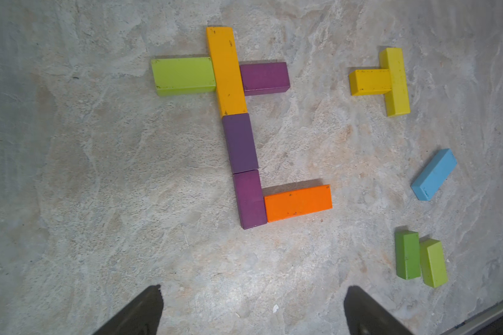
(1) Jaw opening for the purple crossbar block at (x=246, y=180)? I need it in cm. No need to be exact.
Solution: About 3 cm
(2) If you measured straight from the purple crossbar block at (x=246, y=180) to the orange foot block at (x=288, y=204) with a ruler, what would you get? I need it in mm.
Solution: About 56 mm
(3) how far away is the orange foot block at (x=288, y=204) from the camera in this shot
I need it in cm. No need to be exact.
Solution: About 23 cm
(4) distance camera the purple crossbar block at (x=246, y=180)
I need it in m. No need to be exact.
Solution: About 0.22 m
